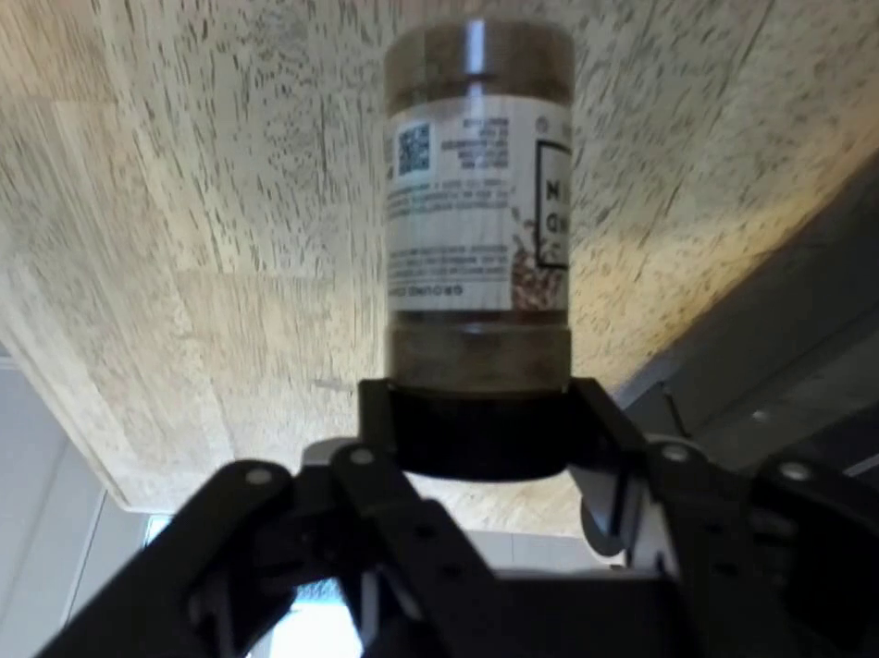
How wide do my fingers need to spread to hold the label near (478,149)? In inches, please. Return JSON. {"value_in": 1.6}
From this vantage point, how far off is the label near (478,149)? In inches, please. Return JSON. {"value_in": 5.7}
